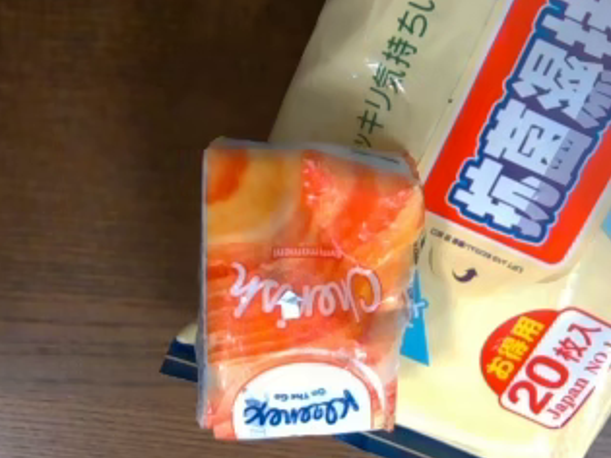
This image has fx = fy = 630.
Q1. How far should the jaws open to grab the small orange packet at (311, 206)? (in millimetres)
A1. 52 mm

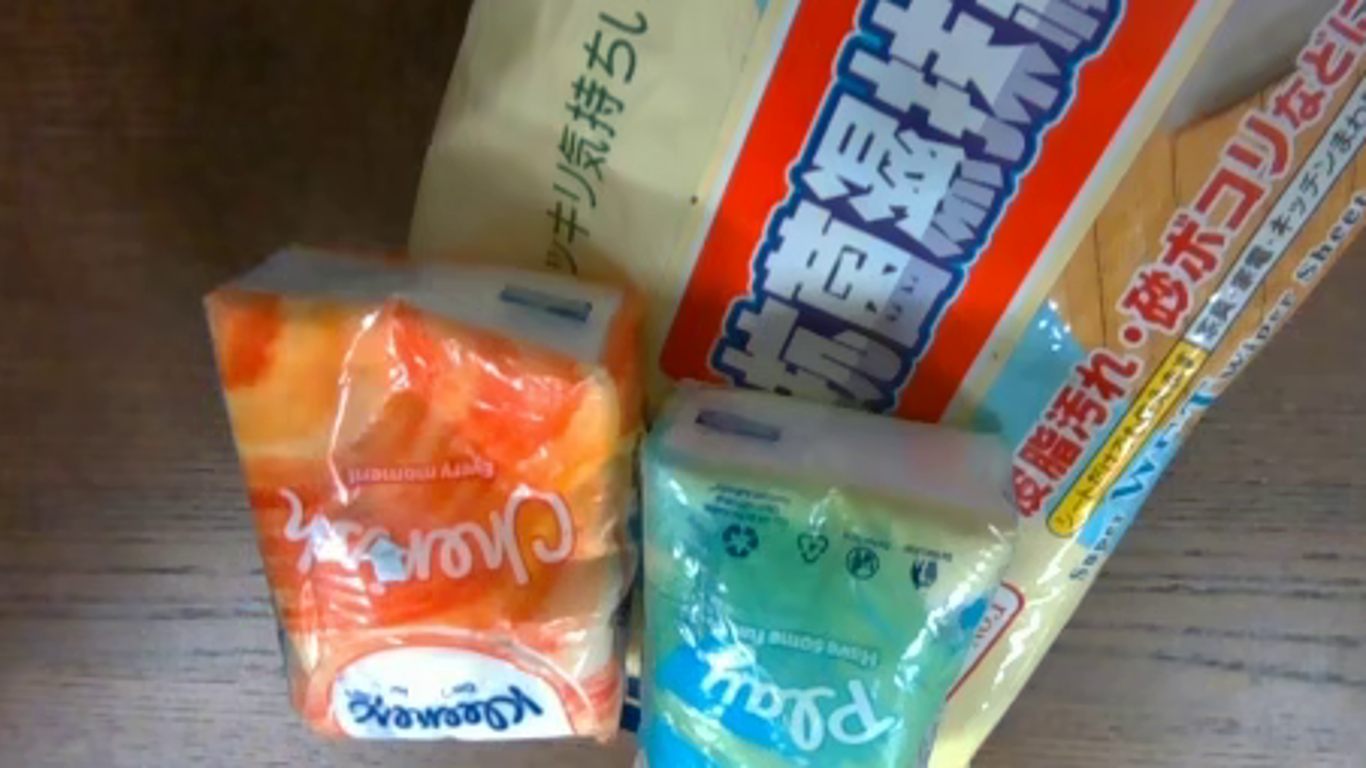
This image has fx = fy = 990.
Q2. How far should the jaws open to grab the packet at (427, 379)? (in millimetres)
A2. 51 mm

